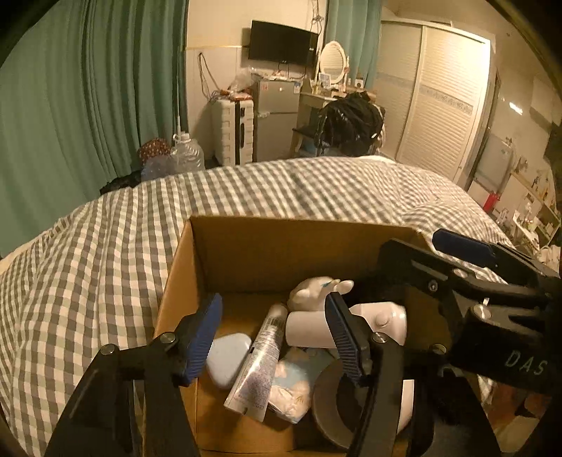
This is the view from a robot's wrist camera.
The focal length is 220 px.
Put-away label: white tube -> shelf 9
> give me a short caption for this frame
Box of small items on a checked bed
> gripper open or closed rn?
Open
> What's the range from the camera to the point at (96, 311)?
roughly 0.144 m
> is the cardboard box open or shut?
The cardboard box is open at the top.
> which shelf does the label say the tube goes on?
Shelf 9
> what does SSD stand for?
Solid-state drive
